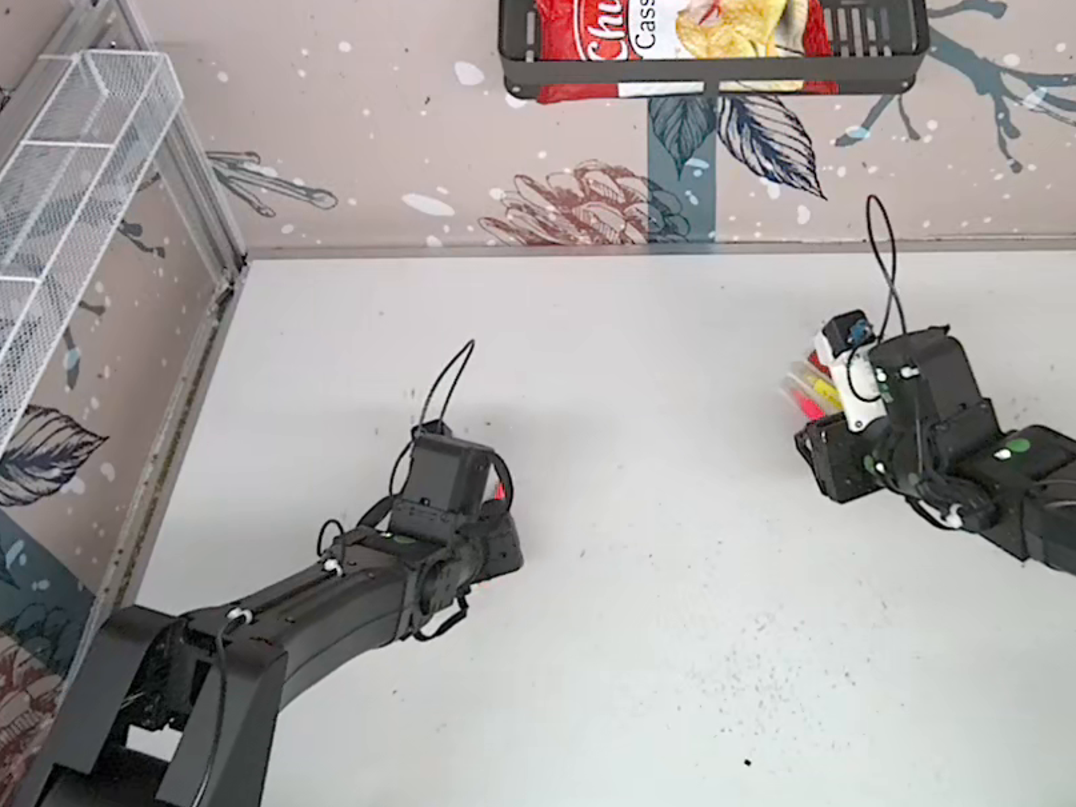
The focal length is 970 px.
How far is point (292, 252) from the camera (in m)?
1.274
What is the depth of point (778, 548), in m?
0.975
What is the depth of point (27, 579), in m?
0.886
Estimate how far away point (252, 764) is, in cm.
46.0
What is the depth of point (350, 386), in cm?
110.9
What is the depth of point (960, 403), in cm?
67.3
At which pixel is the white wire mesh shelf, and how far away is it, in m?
(80, 151), 0.892 m
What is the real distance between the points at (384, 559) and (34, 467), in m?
0.458
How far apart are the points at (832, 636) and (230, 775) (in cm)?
59.8
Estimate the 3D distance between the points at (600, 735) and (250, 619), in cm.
43.5
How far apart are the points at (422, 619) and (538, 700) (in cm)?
23.6
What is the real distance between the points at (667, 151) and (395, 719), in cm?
69.2
